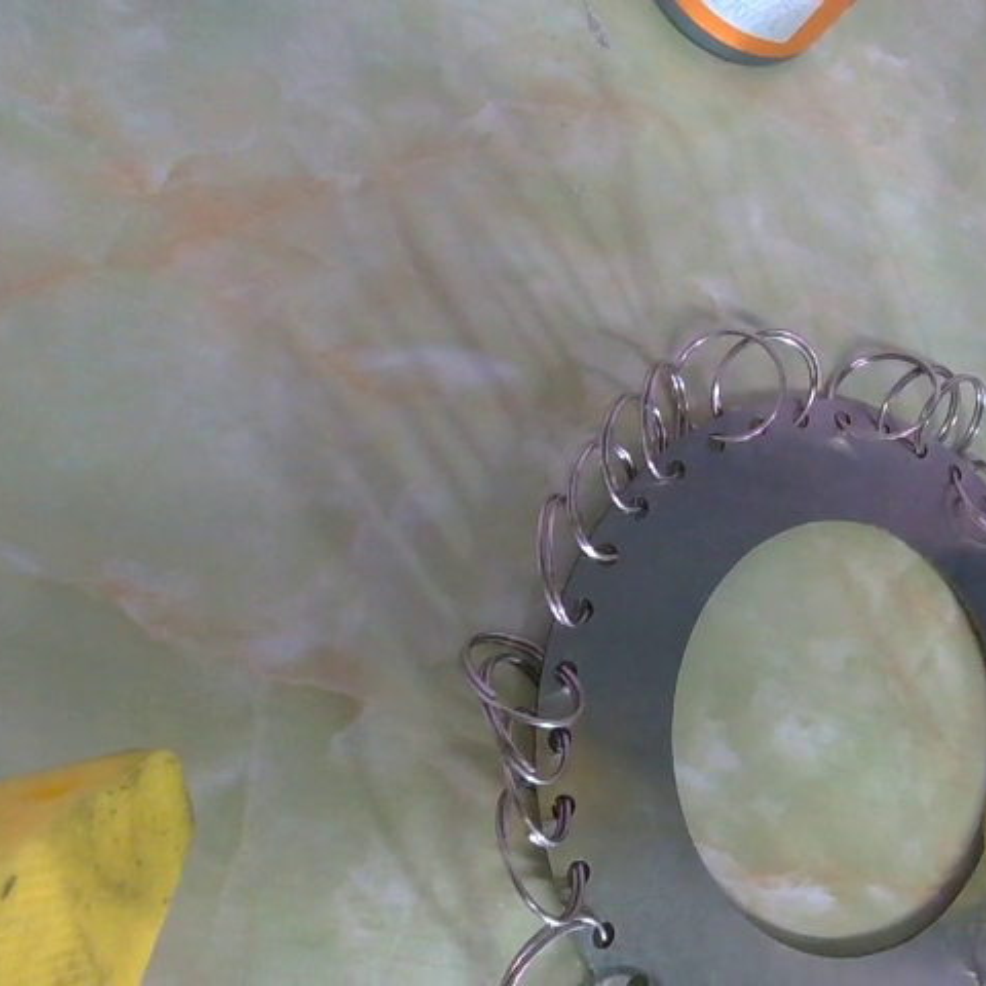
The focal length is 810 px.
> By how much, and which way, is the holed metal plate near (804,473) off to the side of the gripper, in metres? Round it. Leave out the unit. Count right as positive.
0.05
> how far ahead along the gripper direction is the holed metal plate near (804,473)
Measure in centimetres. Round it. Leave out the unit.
9
